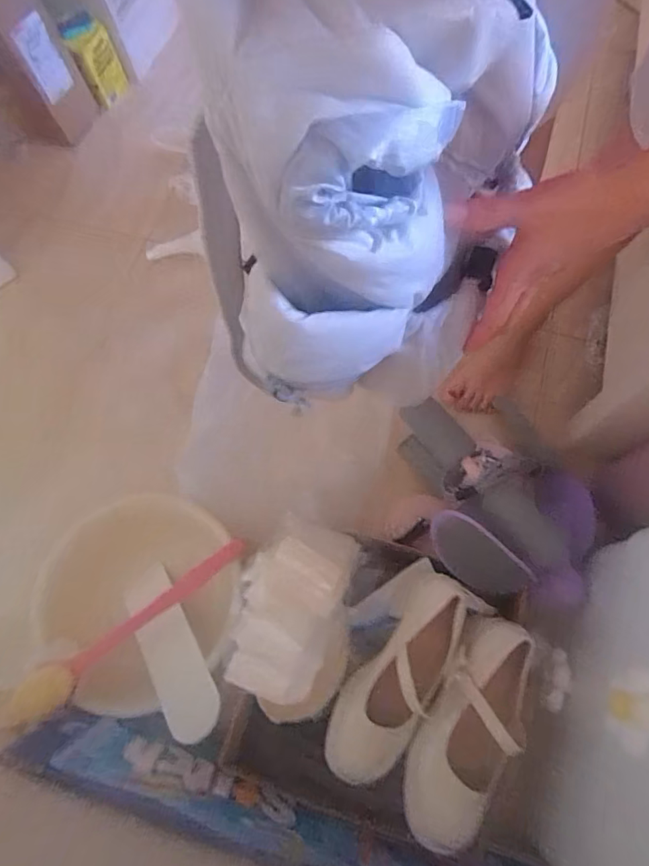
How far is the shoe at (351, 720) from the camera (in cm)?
54.8
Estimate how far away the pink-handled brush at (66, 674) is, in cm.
63.6
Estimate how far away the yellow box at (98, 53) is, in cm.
103.0
